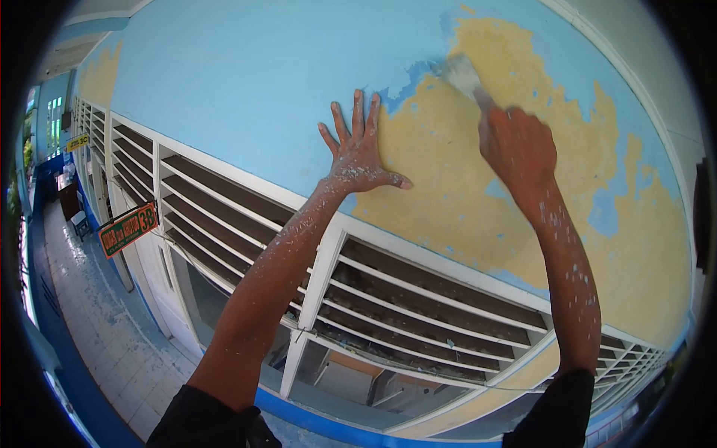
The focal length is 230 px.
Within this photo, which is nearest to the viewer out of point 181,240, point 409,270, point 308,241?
point 308,241

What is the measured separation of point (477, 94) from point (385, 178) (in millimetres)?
204

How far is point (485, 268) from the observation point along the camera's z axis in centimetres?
44.0

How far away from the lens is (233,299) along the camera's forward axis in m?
0.211

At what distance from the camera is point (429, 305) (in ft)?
1.951

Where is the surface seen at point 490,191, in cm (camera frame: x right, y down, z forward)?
(24.3, -4.8, 38.2)

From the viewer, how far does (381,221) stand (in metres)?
0.458

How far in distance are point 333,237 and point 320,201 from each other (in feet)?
0.662

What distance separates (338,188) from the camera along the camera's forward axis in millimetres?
329

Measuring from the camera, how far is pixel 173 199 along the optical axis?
2.196ft

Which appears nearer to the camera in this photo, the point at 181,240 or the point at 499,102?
the point at 499,102

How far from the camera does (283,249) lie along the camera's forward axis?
0.865 ft

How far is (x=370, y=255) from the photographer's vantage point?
57.0 cm

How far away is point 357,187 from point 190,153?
1.810ft

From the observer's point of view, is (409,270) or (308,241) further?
(409,270)

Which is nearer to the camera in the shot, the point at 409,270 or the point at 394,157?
the point at 394,157

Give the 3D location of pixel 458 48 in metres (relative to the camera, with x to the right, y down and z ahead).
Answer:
(0.169, -0.292, 0.293)

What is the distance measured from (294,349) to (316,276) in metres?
0.455

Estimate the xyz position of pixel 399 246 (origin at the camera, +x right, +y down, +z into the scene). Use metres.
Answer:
(0.079, 0.062, 0.473)

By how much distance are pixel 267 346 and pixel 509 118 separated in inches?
15.01

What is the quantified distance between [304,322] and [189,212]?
0.566 meters

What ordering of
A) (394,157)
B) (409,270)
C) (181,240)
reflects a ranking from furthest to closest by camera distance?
(181,240) > (409,270) > (394,157)

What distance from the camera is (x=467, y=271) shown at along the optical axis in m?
0.452
